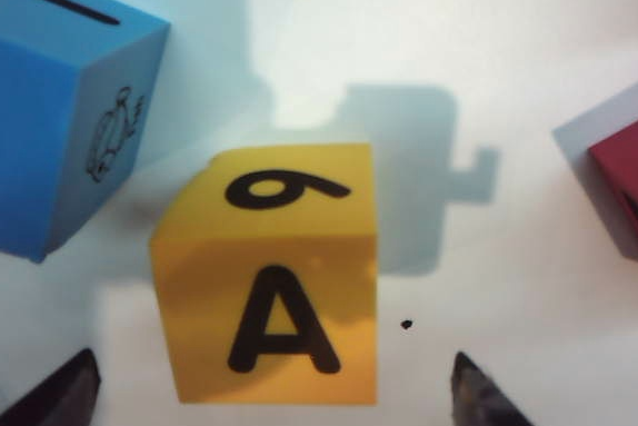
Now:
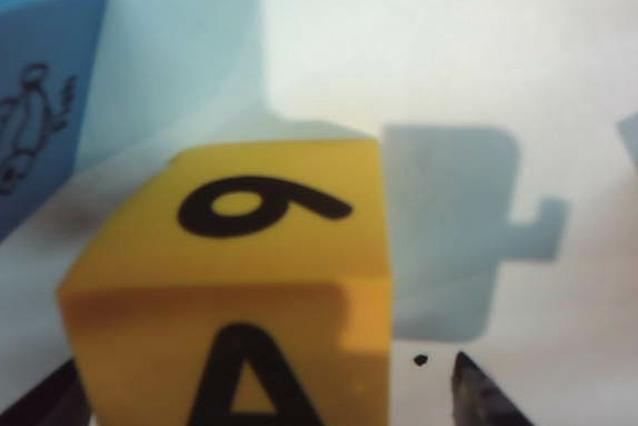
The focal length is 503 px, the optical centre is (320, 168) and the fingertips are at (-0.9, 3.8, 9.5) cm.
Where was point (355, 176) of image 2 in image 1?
[352, 169]
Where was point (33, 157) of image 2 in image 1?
[115, 155]
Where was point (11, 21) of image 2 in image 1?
[117, 58]
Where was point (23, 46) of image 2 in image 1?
[120, 74]
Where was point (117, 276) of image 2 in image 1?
[188, 234]
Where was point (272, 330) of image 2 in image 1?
[295, 270]
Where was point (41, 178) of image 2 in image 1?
[116, 172]
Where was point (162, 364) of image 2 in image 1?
[218, 296]
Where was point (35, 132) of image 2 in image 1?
[117, 137]
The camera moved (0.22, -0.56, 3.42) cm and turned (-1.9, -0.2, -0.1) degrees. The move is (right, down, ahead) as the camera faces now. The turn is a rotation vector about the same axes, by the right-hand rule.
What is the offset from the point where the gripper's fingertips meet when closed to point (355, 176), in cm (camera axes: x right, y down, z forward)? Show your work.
Same point in image 1: (352, 169)
Lens distortion: small
Corrected for the turn = (352, 169) rotated by (1.9, 0.2, 0.1) degrees = (354, 152)
Parallax in y = 152 - 176 = -24 px
Pixels from centre = 152 - 168 = -16 px
Depth = (focal length * move down - pixels from centre * move ahead) / parallax = (503 * (-0.56) - (-16) * 3.42) / (-24) = (-281.68 - (-54.72)) / (-24) = -226.96 / (-24) = 9.5 cm
Right of the camera = (x - centre x) * depth / focal length = (355 - 320) * 9.5 / 503 = 0.7 cm
Down from the camera = (y - centre y) * depth / focal length = (176 - 168) * 9.5 / 503 = 0.2 cm
From the fingertips = (right, down, depth) - fingertips = (0.7, 0.2, 9.5) - (-0.9, 3.8, 9.5) = (1.6, -3.6, 0.0) cm
Between the fingers? no
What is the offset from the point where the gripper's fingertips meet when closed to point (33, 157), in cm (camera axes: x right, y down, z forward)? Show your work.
Same point in image 1: (115, 155)
Lens distortion: small
Corrected for the turn = (115, 155) rotated by (1.9, 0.2, 0.1) degrees = (117, 138)
Parallax in x = 117 - 33 = 84 px
Pixels from centre = 117 - 320 = -203 px
Depth = (focal length * move right - pixels from centre * move ahead) / parallax = (503 * 0.22 - (-203) * 3.42) / 84 = (110.66 - (-694.26)) / 84 = 804.92 / 84 = 9.6 cm
Right of the camera = (x - centre x) * depth / focal length = (33 - 320) * 9.6 / 503 = -5.5 cm
Down from the camera = (y - centre y) * depth / focal length = (157 - 168) * 9.6 / 503 = -0.2 cm
From the fingertips = (right, down, depth) - fingertips = (-5.5, -0.2, 9.6) - (-0.9, 3.8, 9.5) = (-4.6, -4.0, 0.1) cm
Between the fingers? no
